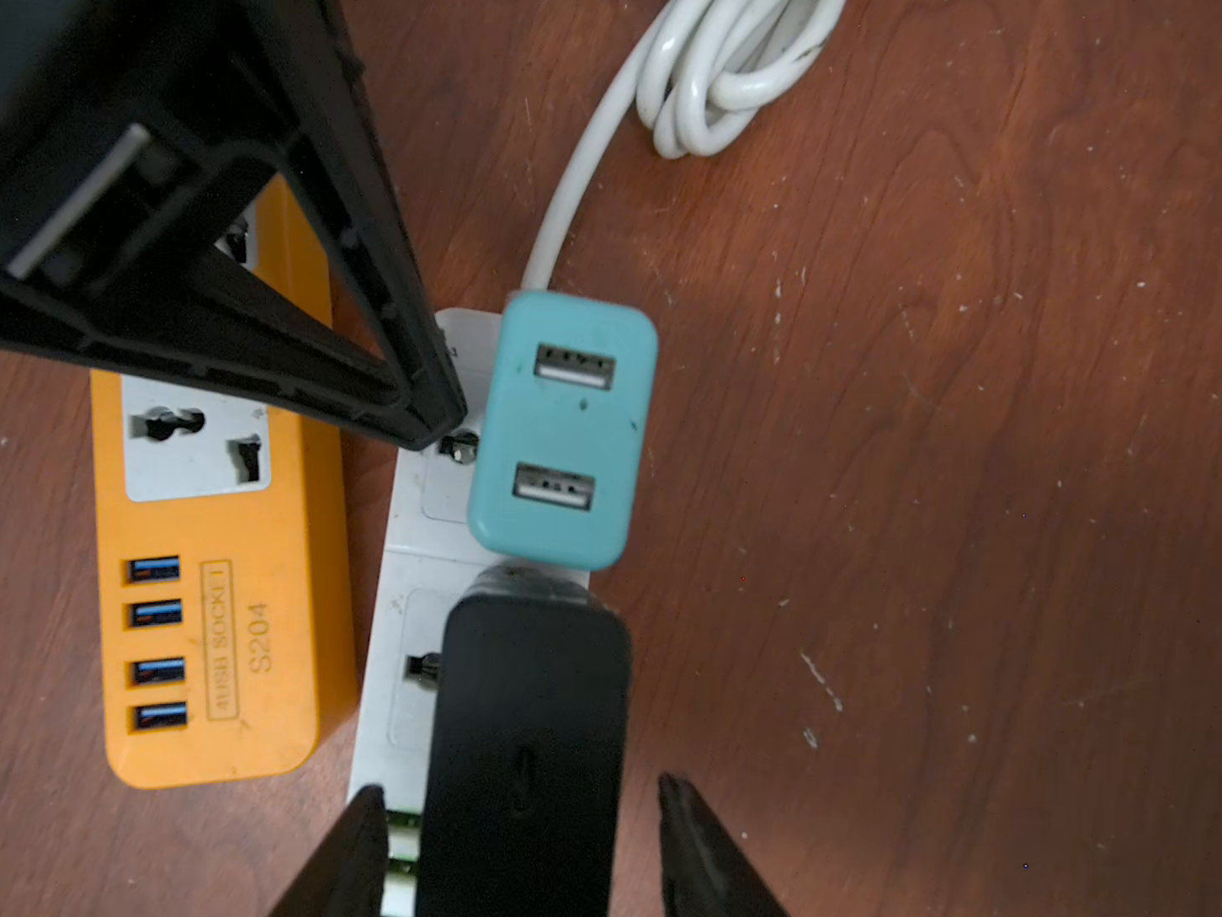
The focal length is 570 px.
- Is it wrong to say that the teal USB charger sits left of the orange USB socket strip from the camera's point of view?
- yes
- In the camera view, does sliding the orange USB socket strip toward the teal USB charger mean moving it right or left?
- right
